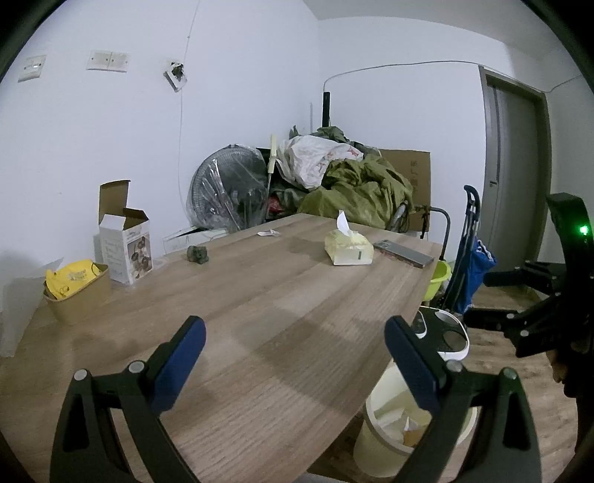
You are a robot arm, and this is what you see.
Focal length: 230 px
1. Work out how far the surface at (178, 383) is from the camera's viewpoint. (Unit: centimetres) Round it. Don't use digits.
seven centimetres
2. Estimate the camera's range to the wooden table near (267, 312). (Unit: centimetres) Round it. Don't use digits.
thirty-five centimetres
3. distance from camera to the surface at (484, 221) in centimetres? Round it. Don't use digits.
one hundred seventy-six centimetres
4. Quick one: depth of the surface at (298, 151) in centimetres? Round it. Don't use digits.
one hundred two centimetres
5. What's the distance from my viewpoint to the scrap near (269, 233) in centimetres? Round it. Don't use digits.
seventy-two centimetres
